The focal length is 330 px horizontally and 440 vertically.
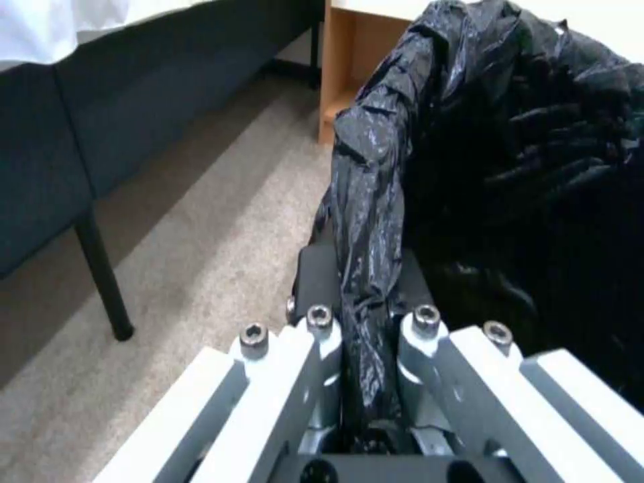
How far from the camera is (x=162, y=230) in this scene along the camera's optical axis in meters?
0.674

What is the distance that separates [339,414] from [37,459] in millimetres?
496

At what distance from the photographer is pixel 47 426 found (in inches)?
16.57

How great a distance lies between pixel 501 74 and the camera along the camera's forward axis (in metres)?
0.157

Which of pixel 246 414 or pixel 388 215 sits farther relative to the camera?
pixel 388 215

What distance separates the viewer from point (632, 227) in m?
0.172

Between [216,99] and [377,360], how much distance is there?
23.38 inches

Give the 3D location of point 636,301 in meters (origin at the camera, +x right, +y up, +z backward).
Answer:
(0.172, -0.026, -0.177)

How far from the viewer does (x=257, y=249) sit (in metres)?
0.654

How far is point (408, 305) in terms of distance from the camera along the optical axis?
0.096 metres

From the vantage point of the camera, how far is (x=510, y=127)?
0.173m

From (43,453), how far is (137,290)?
0.218m

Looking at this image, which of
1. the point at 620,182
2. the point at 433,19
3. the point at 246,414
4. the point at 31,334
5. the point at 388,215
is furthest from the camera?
the point at 31,334

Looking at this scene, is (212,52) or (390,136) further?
(212,52)

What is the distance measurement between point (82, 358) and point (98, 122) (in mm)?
279

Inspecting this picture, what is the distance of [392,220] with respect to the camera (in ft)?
0.356

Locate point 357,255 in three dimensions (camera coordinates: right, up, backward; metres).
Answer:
(0.011, -0.004, -0.102)

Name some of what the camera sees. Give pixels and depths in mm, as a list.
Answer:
- black bag (369, 221): 106 mm
